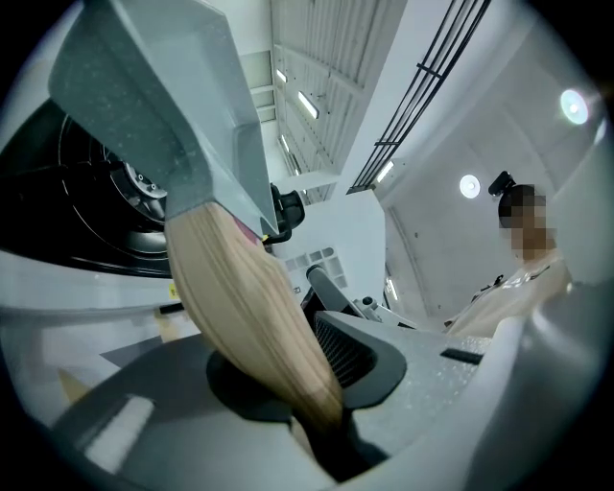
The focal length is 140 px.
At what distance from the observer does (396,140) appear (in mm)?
1674

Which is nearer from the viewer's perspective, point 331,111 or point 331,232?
point 331,111

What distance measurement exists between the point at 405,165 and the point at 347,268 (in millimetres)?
2755

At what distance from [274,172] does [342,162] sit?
2.938 m

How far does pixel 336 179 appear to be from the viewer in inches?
84.93

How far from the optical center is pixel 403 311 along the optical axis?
15.409 ft

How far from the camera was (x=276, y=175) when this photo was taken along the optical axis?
4.179m

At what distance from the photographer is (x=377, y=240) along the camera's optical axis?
3.193m

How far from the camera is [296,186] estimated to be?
6.701 ft

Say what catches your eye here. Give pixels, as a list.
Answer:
- pan [163,105]
- burner [91,192]
- handle [252,307]

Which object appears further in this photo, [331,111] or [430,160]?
[430,160]

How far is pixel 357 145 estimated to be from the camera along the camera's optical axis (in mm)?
1519

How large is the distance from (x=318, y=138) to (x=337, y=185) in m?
1.097

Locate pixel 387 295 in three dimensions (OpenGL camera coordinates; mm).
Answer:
(3000, -1919, -4849)

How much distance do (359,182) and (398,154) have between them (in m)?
0.938

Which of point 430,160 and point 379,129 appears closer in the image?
point 379,129

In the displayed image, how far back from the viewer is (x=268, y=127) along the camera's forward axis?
13.074 ft

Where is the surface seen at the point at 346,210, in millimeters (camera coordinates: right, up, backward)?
(845, 725, -2958)
